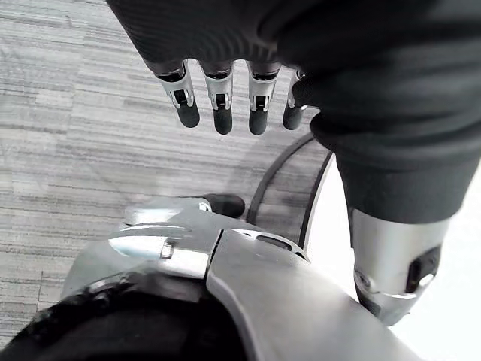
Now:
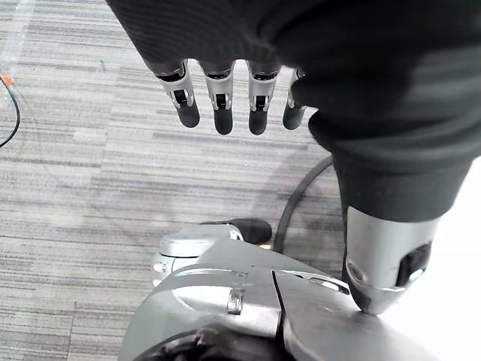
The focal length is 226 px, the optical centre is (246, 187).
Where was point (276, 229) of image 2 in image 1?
[250, 204]
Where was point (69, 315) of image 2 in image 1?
[36, 284]
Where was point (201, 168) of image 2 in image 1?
[175, 141]
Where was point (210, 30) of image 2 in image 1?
on the gripper
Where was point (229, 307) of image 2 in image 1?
[162, 253]
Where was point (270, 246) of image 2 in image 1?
[243, 220]
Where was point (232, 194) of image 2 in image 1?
[207, 168]
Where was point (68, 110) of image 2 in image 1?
[30, 69]
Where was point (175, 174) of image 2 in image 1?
[148, 146]
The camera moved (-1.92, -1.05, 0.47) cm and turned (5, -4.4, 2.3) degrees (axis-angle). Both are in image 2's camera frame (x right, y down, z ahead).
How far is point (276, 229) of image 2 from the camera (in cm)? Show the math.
In image 1: (250, 204)
Lens distortion: small
Without the rotation = (250, 204) rotated by (-5, 4.4, -2.3) degrees = (269, 224)
Shift in x = 269 - 276 = -7 px, too small to triangulate
Depth ≈ 56.1 cm
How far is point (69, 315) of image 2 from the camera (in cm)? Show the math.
In image 1: (36, 284)
Lens distortion: small
Without the rotation = (36, 284) rotated by (-5, 4.4, -2.3) degrees = (63, 309)
Shift in x = 63 - 69 = -6 px, too small to triangulate
Depth ≈ 52.6 cm
